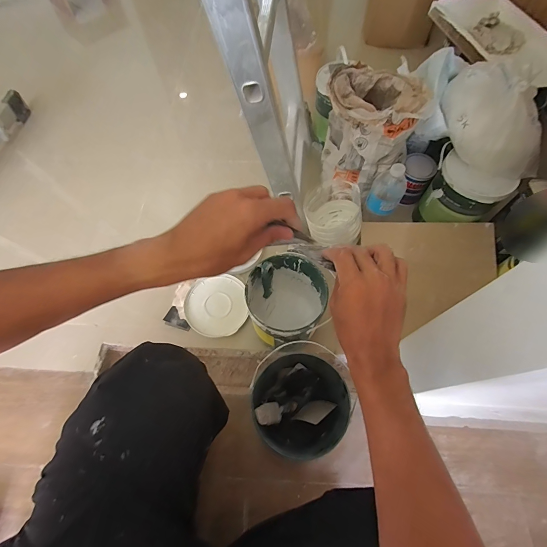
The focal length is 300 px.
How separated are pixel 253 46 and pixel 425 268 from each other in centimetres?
61.9

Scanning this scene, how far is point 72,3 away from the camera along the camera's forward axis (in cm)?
156.0

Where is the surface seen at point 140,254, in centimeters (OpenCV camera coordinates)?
(-12.2, -1.7, 27.6)

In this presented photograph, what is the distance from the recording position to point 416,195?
91.6 centimetres

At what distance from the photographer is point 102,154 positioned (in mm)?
1104

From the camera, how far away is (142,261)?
272mm

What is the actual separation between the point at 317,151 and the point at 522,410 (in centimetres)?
92.9

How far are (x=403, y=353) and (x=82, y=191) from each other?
1201 mm

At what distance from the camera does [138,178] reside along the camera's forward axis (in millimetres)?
1108

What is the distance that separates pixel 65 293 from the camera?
254mm

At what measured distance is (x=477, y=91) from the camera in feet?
2.125

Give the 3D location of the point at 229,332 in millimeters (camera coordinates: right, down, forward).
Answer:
(-114, 152, 771)

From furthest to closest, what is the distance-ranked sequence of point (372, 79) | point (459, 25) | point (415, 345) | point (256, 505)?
point (459, 25) > point (372, 79) > point (256, 505) > point (415, 345)

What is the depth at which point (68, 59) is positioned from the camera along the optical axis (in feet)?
4.521

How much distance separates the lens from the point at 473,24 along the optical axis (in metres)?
0.916

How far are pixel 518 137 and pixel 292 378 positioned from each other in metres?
0.715

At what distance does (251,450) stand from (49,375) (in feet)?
1.769

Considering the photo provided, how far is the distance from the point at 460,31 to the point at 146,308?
4.141 ft

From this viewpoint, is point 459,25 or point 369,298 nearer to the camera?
point 369,298

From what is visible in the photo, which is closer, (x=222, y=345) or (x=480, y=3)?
(x=222, y=345)

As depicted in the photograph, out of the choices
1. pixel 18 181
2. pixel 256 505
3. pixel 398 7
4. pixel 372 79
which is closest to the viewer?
pixel 256 505

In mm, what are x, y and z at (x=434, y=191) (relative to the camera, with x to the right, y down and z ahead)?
(430, -219, 805)

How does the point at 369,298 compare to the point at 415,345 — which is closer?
the point at 369,298
